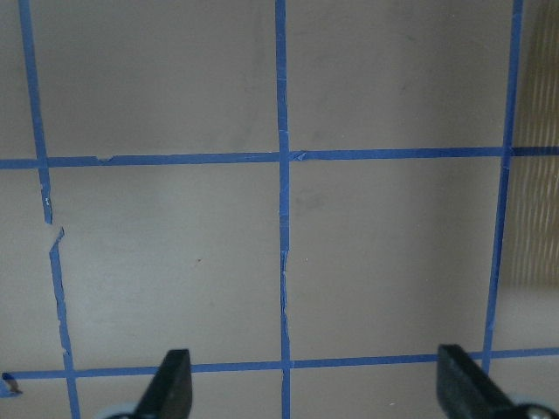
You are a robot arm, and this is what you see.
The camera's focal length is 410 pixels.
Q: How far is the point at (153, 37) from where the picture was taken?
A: About 39.2 centimetres.
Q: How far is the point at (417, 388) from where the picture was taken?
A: About 48.7 centimetres.
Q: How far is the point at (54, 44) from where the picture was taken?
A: About 38.9 centimetres.
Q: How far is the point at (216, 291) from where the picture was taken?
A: About 44.9 centimetres.
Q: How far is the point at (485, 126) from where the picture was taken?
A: About 42.6 centimetres.
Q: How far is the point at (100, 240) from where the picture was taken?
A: About 43.1 centimetres.
